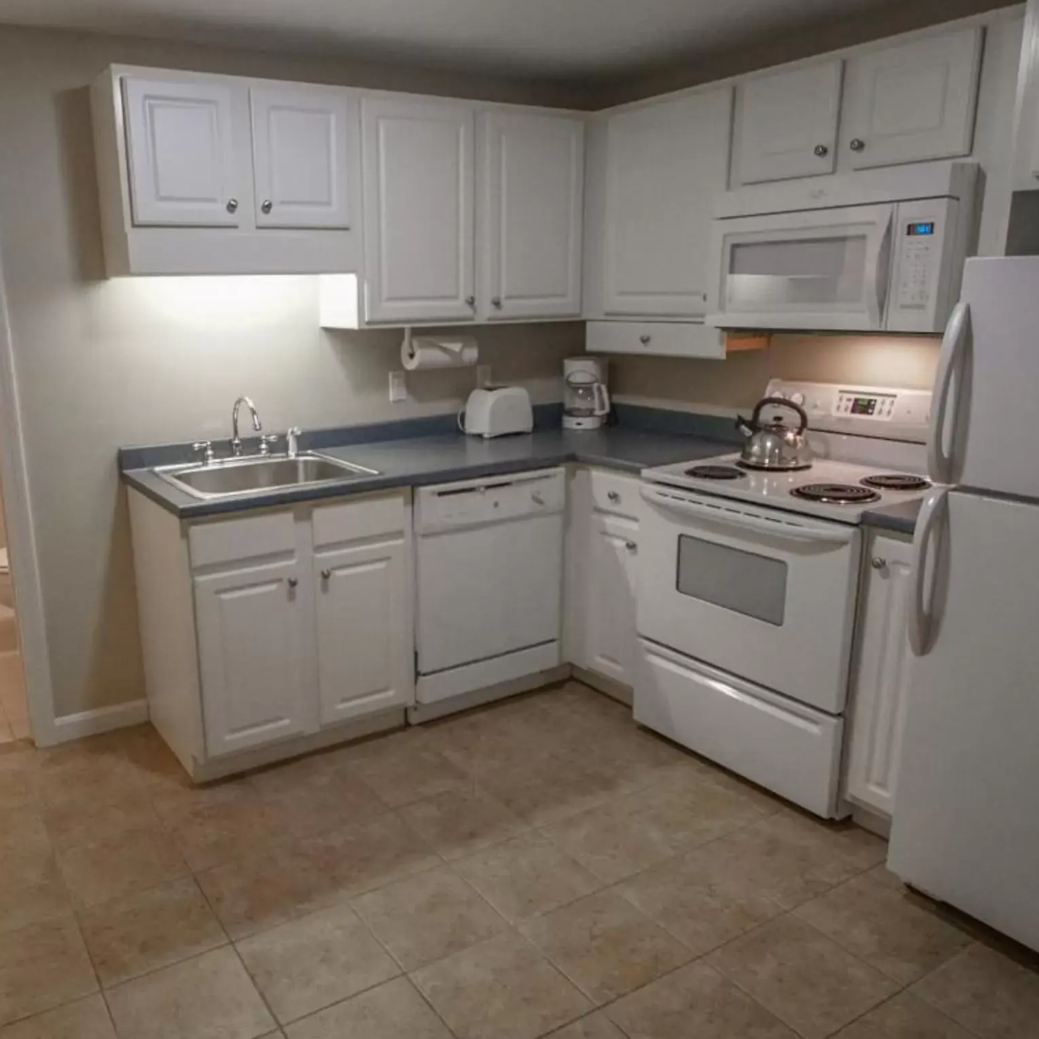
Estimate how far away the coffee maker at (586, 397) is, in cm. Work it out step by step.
Opposite edges: (587, 355), (586, 430)
Actual span ≈ 31.2 cm
Apparent span = √((587 − 586)² + (430 − 355)²) = 75 px
Focal length ≈ 940 px
Distance from the camera = focal length × actual span ÷ apparent span = 940 × 31.2 ÷ 75 = 391.0 cm
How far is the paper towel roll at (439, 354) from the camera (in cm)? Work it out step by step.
Opposite edges: (401, 353), (478, 353)
Actual span ≈ 30.0 cm
Apparent span = 478 − 401 = 77 px
Distance from the camera = focal length × actual span ÷ apparent span = 940 × 30.0 ÷ 77 = 366.2 cm
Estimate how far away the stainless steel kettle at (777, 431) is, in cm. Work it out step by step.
Opposite edges: (773, 395), (773, 471)
Actual span ≈ 24.5 cm
Apparent span = 471 − 395 = 76 px
Distance from the camera = focal length × actual span ÷ apparent span = 940 × 24.5 ÷ 76 = 303.0 cm
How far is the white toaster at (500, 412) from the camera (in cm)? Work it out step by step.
Opposite edges: (458, 415), (533, 415)
Actual span ≈ 29.7 cm
Apparent span = 533 − 458 = 75 px
Distance from the camera = focal length × actual span ÷ apparent span = 940 × 29.7 ÷ 75 = 372.2 cm
